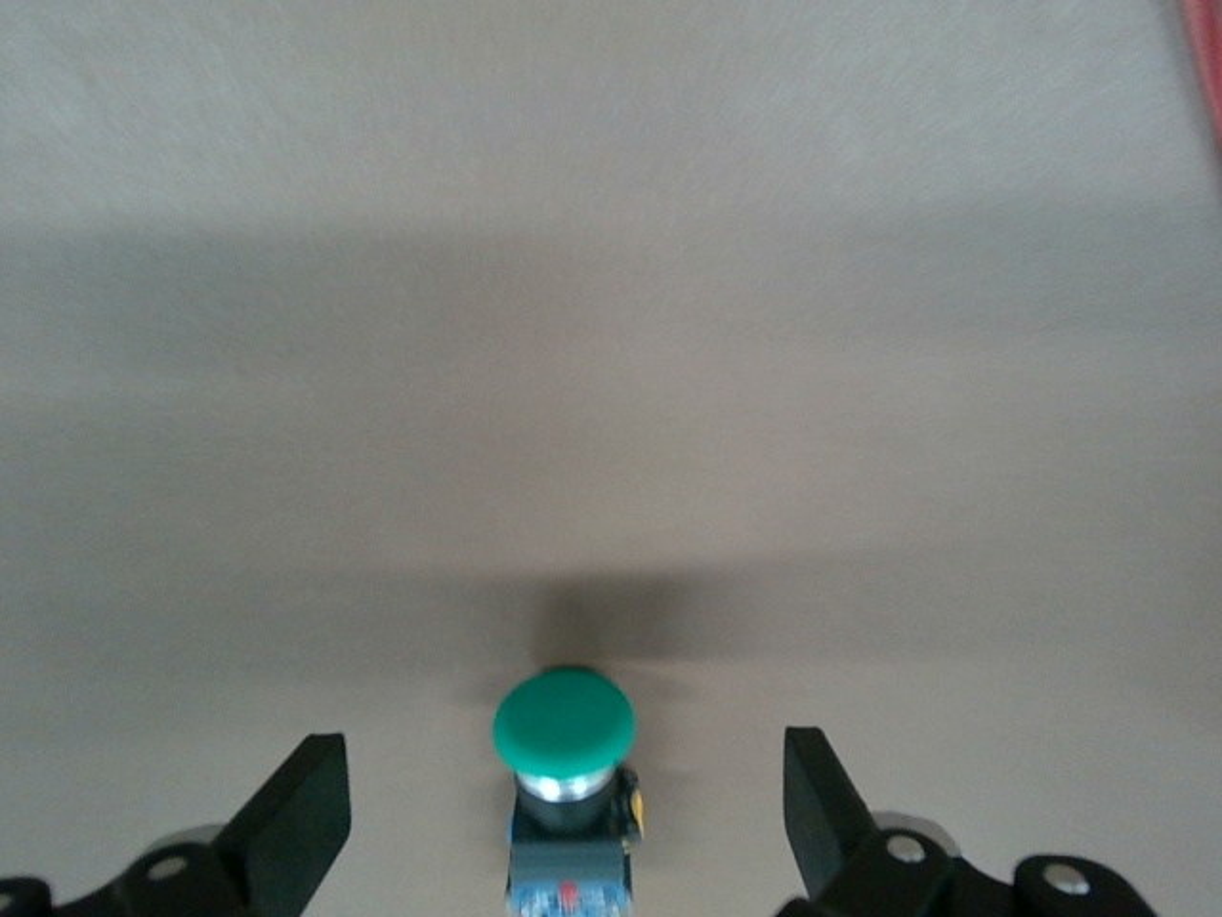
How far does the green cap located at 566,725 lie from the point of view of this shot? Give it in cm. Roughly 20 cm.
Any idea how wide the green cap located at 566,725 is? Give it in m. The green cap located at 566,725: about 0.04 m.
